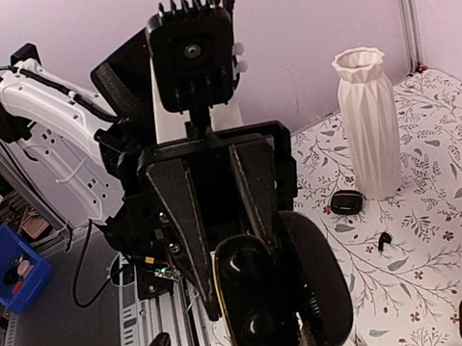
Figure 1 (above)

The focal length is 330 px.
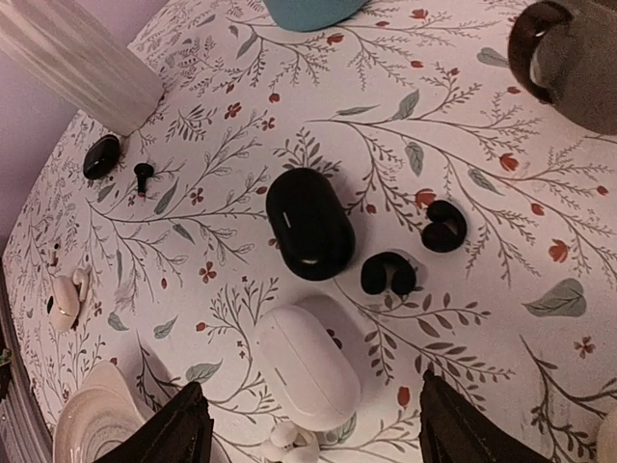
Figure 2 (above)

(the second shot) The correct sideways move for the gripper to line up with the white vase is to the left.
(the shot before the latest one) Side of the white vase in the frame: right.
